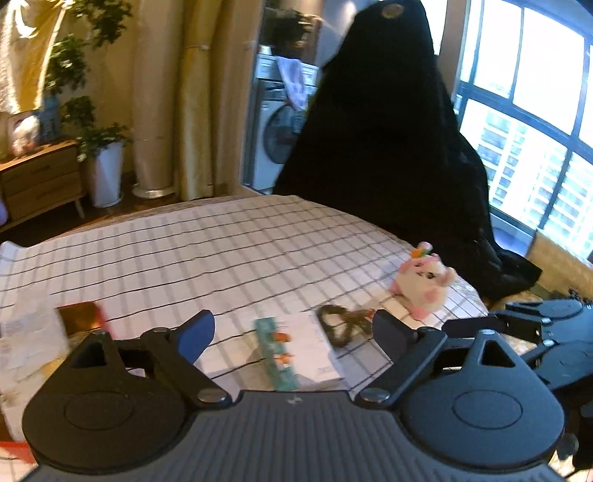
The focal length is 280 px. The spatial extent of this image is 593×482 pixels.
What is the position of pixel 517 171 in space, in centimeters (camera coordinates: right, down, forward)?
(211.3, -71.7, 192.5)

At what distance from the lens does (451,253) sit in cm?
72.6

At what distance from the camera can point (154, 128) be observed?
57.24 inches

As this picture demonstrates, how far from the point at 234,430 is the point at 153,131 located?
5.967 feet

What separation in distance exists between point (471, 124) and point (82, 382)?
2855mm

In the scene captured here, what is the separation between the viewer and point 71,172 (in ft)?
3.871

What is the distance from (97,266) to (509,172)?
9.734 ft

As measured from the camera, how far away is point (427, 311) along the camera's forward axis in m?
0.422

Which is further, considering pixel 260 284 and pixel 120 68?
pixel 120 68

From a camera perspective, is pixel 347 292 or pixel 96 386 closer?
pixel 96 386

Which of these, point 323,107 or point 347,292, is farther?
point 323,107

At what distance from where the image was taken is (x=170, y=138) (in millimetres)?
1543

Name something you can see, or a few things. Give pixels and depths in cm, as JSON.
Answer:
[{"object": "checked tablecloth", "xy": [230, 245], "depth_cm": 54.6}]

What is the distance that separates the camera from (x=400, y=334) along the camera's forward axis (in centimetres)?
10.9

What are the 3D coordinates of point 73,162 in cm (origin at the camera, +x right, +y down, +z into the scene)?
(-126.4, -48.7, 116.4)

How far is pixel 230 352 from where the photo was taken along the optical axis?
34.3 cm

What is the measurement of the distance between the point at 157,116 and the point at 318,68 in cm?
136.8

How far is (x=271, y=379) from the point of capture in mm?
307
